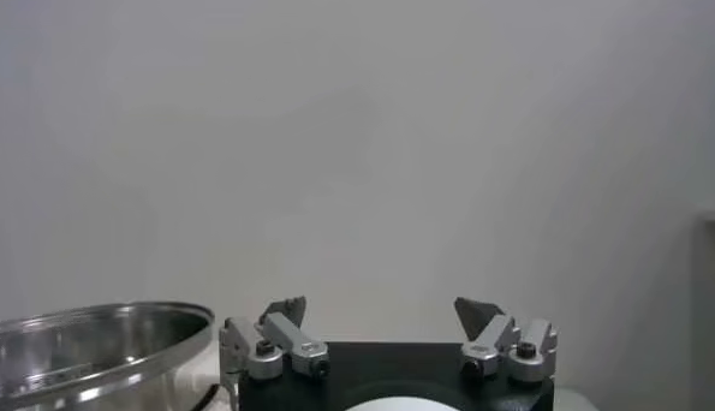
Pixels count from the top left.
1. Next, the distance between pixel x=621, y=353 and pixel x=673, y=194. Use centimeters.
28.6 cm
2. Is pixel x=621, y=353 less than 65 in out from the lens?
yes
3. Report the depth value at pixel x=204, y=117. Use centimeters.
The depth is 67.2 cm.
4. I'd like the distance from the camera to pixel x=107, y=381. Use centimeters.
I'd say 29.5 cm.
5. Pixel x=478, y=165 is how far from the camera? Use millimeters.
Around 656 mm.
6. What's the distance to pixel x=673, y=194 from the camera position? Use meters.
I'd estimate 0.646 m.
